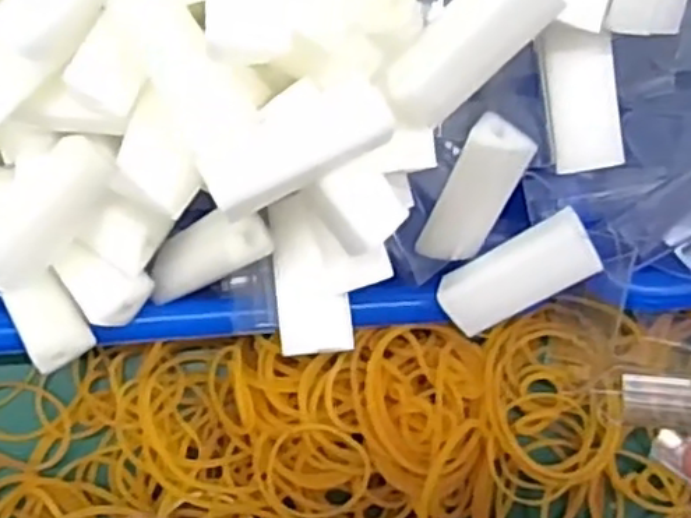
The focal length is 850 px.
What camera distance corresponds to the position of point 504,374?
28.7 centimetres

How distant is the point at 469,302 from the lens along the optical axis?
0.834 ft

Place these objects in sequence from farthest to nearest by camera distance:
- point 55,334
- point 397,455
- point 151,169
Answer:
point 397,455
point 55,334
point 151,169

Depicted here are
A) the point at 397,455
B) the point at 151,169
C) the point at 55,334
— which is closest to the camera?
the point at 151,169

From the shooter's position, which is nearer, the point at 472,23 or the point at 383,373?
the point at 472,23

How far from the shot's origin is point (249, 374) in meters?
0.26

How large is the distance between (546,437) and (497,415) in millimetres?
23

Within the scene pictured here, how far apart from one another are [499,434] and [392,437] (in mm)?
41

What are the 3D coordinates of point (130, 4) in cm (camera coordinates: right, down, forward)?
(-5.4, -6.3, 21.0)

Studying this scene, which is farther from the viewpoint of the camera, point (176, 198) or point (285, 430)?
point (285, 430)

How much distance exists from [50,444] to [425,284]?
0.13 metres

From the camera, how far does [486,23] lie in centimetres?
20.4

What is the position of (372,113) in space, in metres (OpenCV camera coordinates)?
(0.006, -0.034, 0.199)

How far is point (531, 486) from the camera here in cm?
28.7

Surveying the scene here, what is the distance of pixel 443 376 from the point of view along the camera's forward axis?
0.27 meters

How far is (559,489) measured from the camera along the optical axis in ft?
0.93

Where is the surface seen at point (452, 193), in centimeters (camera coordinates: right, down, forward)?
(3.1, -1.9, 24.3)

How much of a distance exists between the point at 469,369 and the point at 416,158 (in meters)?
0.08

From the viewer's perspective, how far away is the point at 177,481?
10.12 inches

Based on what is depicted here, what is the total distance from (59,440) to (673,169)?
0.713 ft

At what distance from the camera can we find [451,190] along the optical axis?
24.2 centimetres

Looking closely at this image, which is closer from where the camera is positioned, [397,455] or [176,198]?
[176,198]

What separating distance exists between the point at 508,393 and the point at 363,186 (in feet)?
0.35
